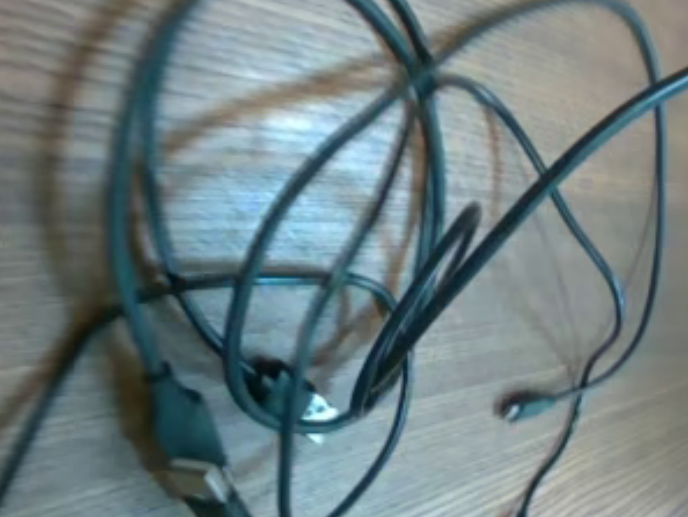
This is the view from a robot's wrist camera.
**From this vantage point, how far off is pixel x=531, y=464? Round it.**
Around 36 centimetres.

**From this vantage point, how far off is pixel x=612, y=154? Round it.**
Around 34 centimetres.

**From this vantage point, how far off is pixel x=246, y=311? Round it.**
Around 20 centimetres.

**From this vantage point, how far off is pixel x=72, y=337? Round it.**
Around 17 centimetres.

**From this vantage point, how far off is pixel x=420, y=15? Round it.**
Around 22 centimetres.

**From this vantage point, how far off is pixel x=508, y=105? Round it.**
Around 27 centimetres.

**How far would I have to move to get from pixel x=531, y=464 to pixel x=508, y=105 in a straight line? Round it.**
Around 18 centimetres.

